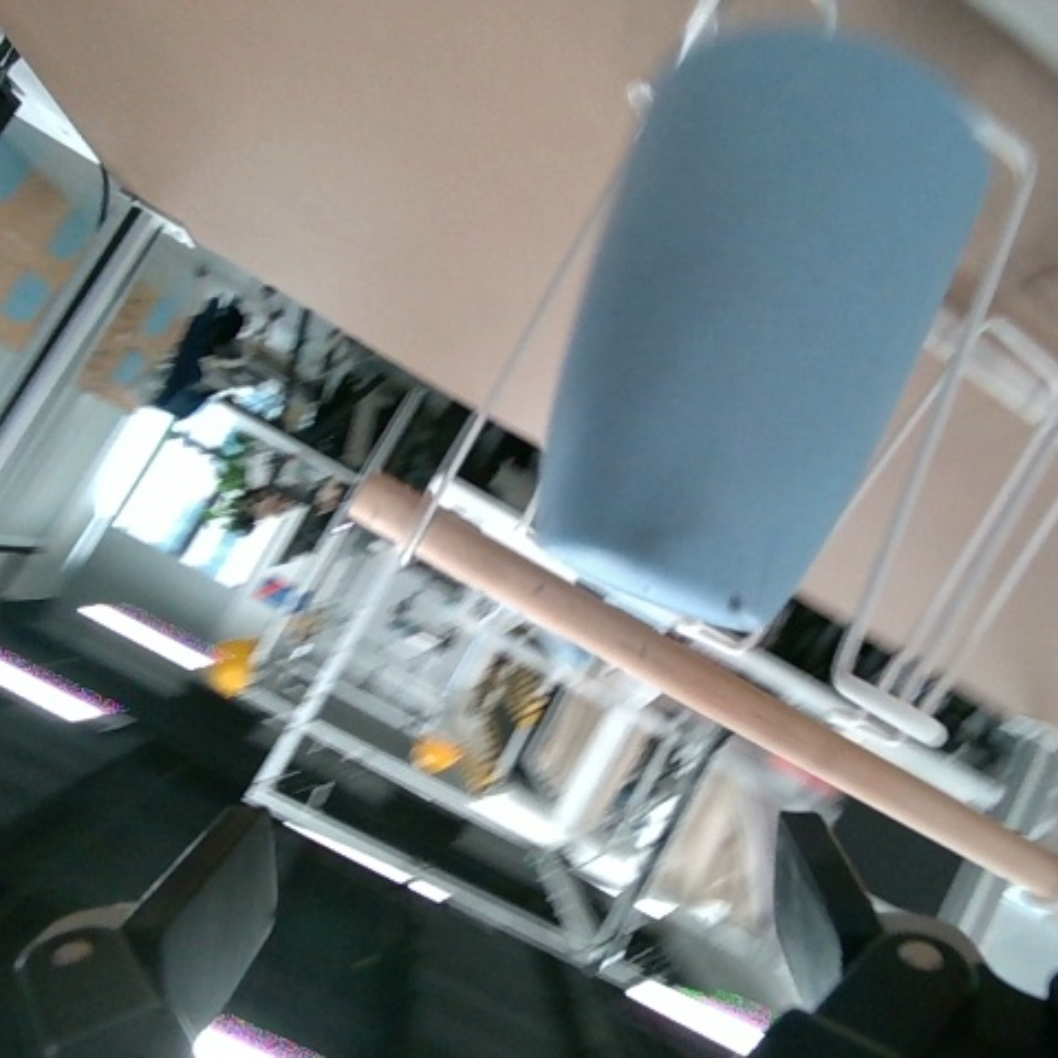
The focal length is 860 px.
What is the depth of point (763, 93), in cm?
15.6
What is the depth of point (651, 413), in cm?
15.6
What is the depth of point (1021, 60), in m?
0.207
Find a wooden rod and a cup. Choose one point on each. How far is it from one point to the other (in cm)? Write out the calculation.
Wooden rod: at (748, 695), depth ≈ 23.0 cm
Cup: at (770, 331), depth ≈ 15.1 cm
Gap in the image plane ≈ 8.0 cm
Depth gap = 23.0 - 15.1 = 7.9 cm
Total distance = sqrt(gap in the image plane^2 + depth gap^2) = sqrt(8.0^2 + 7.9^2) = 11.2 cm
